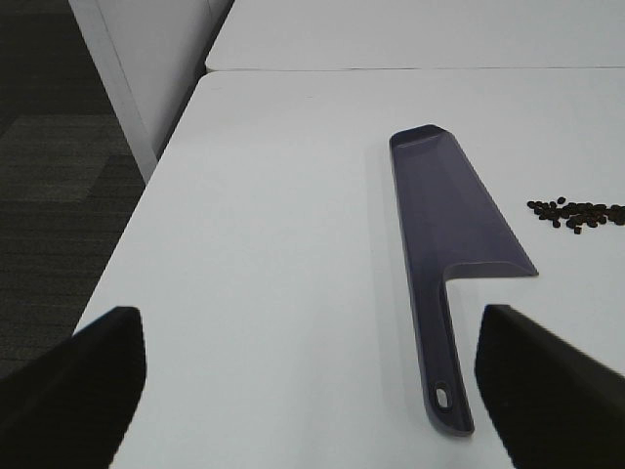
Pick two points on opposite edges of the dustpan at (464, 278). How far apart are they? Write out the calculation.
True size ≈ 11.3 cm
Opposite edges: (408, 286), (535, 268)
Size in the image = sqrt((535 - 408)^2 + (286 - 268)^2) = 128 px
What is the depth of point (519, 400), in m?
0.102
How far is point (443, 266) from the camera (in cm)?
43.4
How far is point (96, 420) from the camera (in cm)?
9.6
